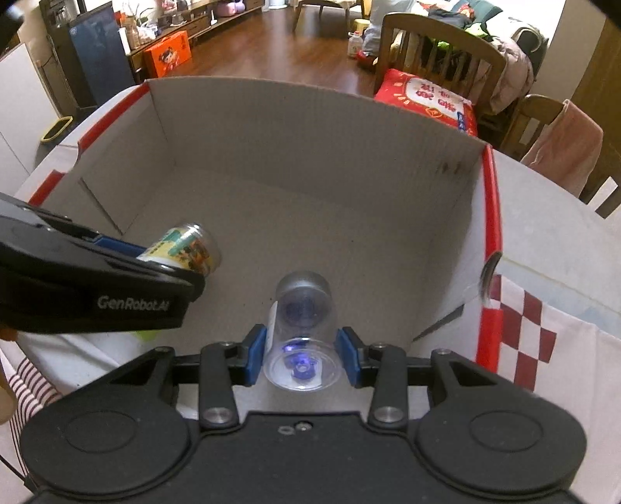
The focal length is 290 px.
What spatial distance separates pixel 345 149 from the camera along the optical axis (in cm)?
19.4

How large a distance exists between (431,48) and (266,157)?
1.489 metres

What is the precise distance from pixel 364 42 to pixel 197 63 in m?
1.396

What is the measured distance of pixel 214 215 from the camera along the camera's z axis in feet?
0.781

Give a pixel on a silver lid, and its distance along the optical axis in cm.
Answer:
[302, 280], 15.2 cm

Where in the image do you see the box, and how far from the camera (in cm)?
[311, 116], 18.1 cm

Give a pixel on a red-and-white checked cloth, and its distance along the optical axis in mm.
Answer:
(536, 322), 195 mm

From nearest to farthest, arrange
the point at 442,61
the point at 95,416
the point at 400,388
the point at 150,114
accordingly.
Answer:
the point at 95,416, the point at 400,388, the point at 150,114, the point at 442,61

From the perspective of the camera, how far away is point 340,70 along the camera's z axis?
1.816 meters

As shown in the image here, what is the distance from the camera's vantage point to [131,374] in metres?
0.071

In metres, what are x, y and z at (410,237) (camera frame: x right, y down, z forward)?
(0.088, -0.023, 0.230)

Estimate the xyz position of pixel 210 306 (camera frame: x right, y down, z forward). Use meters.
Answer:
(-0.068, 0.030, 0.201)

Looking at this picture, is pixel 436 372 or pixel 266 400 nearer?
pixel 436 372

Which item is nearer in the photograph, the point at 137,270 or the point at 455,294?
the point at 137,270

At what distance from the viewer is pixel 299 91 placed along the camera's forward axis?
16.8 centimetres

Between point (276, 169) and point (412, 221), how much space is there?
122 millimetres

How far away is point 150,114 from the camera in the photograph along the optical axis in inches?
8.00

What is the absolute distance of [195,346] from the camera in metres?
0.186

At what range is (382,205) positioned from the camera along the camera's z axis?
225mm

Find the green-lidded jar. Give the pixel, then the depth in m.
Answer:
(186,246), 0.170 m

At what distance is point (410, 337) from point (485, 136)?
1818 mm
